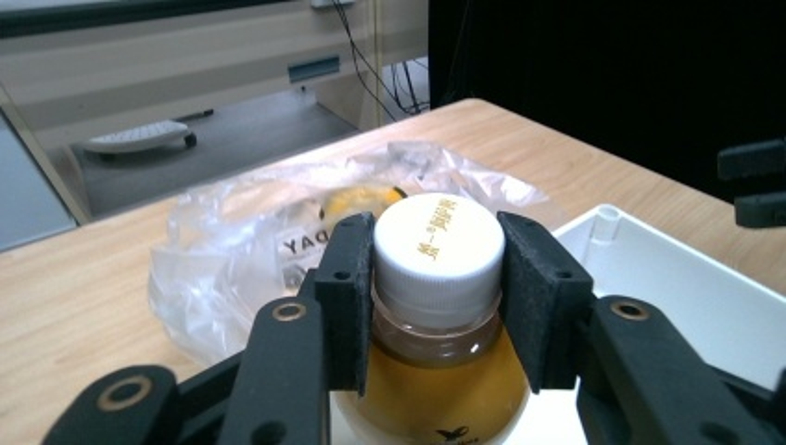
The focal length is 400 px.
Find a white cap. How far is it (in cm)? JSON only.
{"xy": [438, 232], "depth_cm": 9.3}
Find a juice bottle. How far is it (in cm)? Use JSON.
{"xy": [445, 395], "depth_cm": 9.0}
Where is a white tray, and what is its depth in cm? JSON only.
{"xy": [723, 310], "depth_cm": 27.8}
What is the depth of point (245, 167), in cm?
169.3
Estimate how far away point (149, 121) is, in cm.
130.9
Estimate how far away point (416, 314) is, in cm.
8.7
